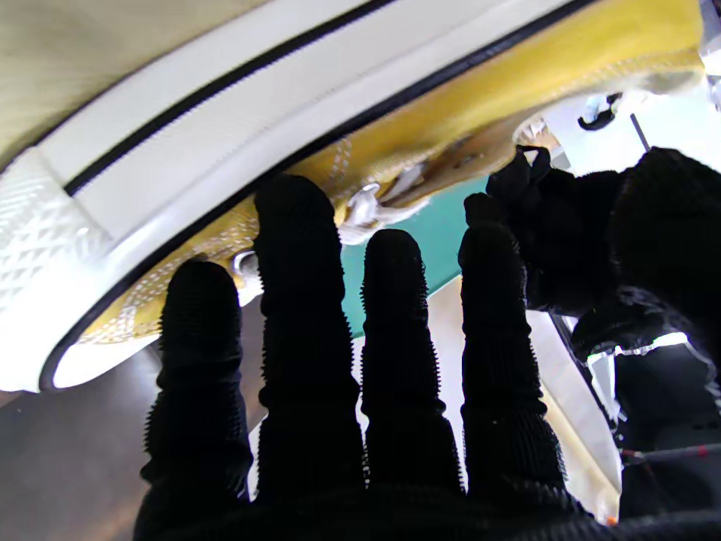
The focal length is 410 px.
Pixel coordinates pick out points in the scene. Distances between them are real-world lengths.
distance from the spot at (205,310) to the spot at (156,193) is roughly 30 mm
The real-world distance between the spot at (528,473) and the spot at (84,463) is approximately 489 mm.
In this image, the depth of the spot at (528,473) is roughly 86 mm.
